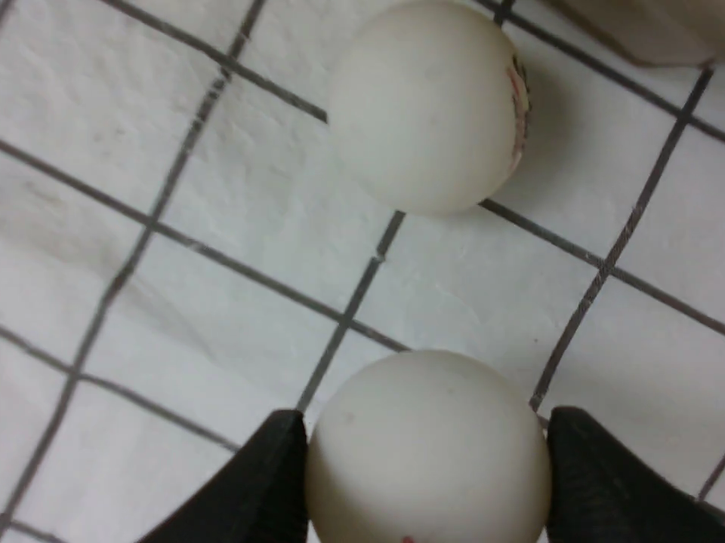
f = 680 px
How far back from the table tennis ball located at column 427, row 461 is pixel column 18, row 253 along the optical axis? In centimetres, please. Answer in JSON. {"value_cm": 6.0}
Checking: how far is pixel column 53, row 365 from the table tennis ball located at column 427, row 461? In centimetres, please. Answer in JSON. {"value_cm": 10.0}
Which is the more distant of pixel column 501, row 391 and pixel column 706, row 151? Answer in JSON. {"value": "pixel column 706, row 151"}
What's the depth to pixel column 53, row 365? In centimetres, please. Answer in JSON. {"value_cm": 15.8}
